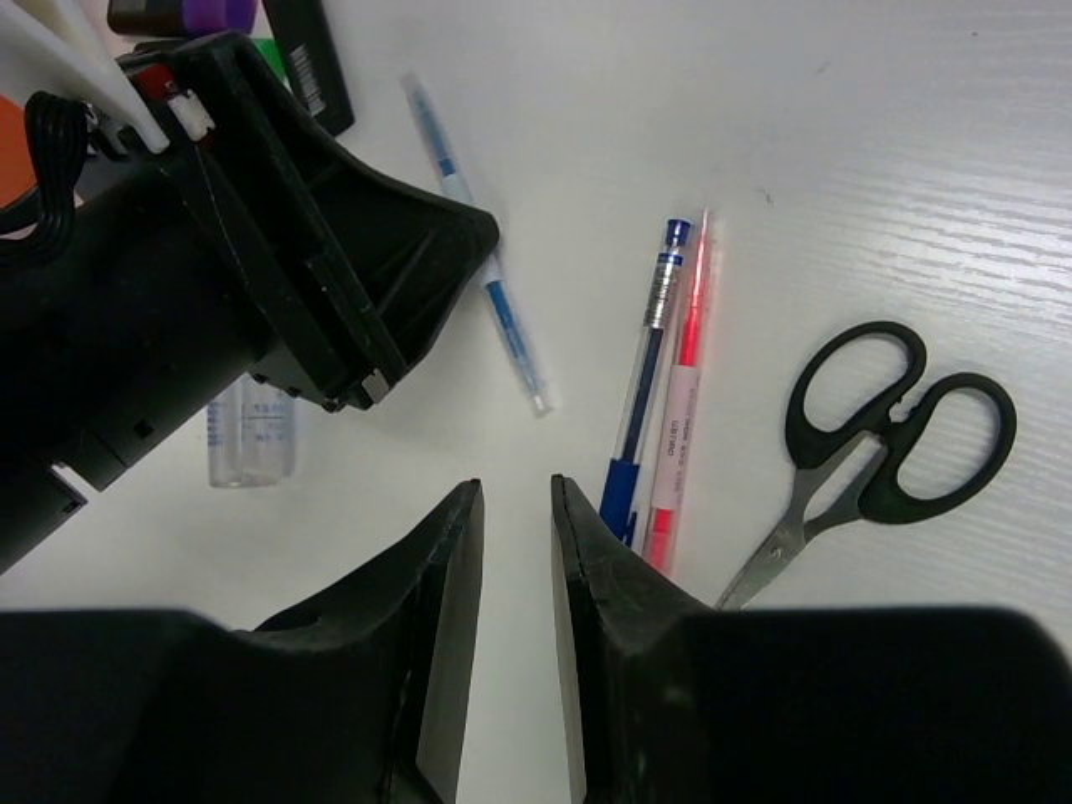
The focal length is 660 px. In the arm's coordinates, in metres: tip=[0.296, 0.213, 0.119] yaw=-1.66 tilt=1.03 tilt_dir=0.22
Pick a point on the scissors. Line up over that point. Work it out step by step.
Scissors: pixel (873, 498)
Spot straight below the gripper: (646, 480)
Offset right in the image: about 0.072 m
Offset up in the image: about -0.005 m
Image right, in the arm's axes = (cos(yaw), sin(yaw)) = (cos(-1.66), sin(-1.66)) = (-0.089, -0.996)
Image up, in the arm's axes = (-sin(yaw), cos(yaw)) = (0.996, -0.089)
Move = offset right * image right + offset up * image up = 0.072 * (-0.089, -0.996) + (-0.005) * (0.996, -0.089) = (-0.011, -0.071) m
Target = tip + move = (0.296, 0.213) + (-0.011, -0.071) = (0.285, 0.142) m
Distance to move = sqrt((-0.011)^2 + (-0.071)^2) = 0.072 m
Lined up before moving (within 0.02 m)? 0.072 >= 0.02, so no
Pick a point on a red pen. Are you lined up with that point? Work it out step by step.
Red pen: pixel (672, 464)
Spot straight below the gripper: (646, 480)
Offset right in the image: about 0.012 m
Offset up in the image: about 0.005 m
Image right, in the arm's axes = (cos(yaw), sin(yaw)) = (cos(-1.66), sin(-1.66)) = (-0.089, -0.996)
Image up, in the arm's axes = (-sin(yaw), cos(yaw)) = (0.996, -0.089)
Move = offset right * image right + offset up * image up = 0.012 * (-0.089, -0.996) + 0.005 * (0.996, -0.089) = (0.004, -0.012) m
Target = tip + move = (0.296, 0.213) + (0.004, -0.012) = (0.300, 0.201) m
Distance to move = sqrt(0.004^2 + (-0.012)^2) = 0.013 m
Lined up (within 0.02 m)? 0.013 < 0.02, so yes
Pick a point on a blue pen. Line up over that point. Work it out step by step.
Blue pen: pixel (453, 185)
Spot straight below the gripper: (646, 480)
Offset right in the image: about -0.074 m
Offset up in the image: about 0.118 m
Image right, in the arm's axes = (cos(yaw), sin(yaw)) = (cos(-1.66), sin(-1.66)) = (-0.089, -0.996)
Image up, in the arm's axes = (-sin(yaw), cos(yaw)) = (0.996, -0.089)
Move = offset right * image right + offset up * image up = -0.074 * (-0.089, -0.996) + 0.118 * (0.996, -0.089) = (0.124, 0.063) m
Target = tip + move = (0.296, 0.213) + (0.124, 0.063) = (0.420, 0.276) m
Distance to move = sqrt(0.124^2 + 0.063^2) = 0.139 m
Lined up before moving (within 0.02 m)? 0.139 >= 0.02, so no
